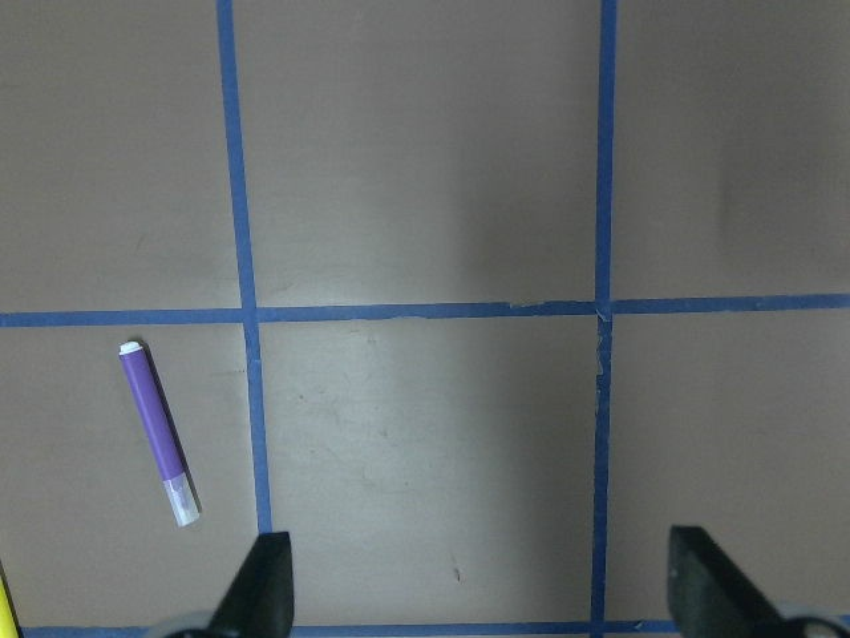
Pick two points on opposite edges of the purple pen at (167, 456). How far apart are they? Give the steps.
Actual size ≈ 13.5 cm
Endpoints: (128, 342), (190, 523)
Size in the image = sqrt((190 - 128)^2 + (523 - 342)^2) = 191 px
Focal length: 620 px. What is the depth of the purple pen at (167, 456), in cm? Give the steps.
Distance from the camera = focal length * actual size / size in the image = 620 * 13.5 / 191 = 43.8 cm
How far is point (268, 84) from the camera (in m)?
0.395
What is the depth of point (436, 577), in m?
0.452
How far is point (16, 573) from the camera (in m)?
0.456
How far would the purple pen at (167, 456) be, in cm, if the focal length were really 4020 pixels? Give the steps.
Distance from the camera = focal length * actual size / size in the image = 4020 * 13.5 / 191 = 284.1 cm
